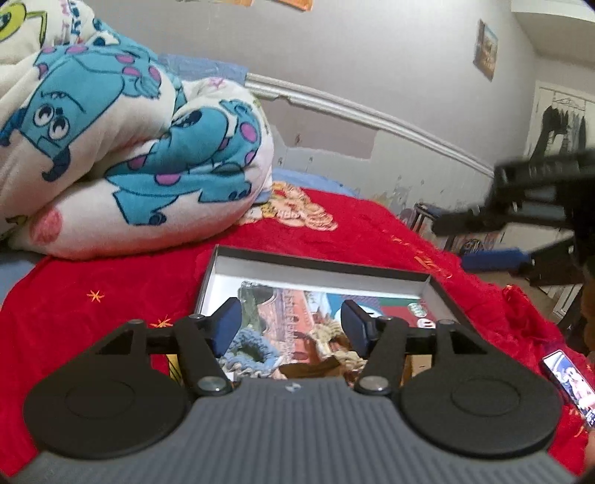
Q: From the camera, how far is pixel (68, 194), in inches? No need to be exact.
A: 10 in
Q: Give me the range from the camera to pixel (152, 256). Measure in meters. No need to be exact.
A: 0.33 m
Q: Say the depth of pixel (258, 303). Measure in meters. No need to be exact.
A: 0.30 m
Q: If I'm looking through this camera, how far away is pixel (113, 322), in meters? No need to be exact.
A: 0.21 m
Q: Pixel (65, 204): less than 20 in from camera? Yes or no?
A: yes
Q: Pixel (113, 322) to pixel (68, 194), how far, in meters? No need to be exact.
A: 0.19 m
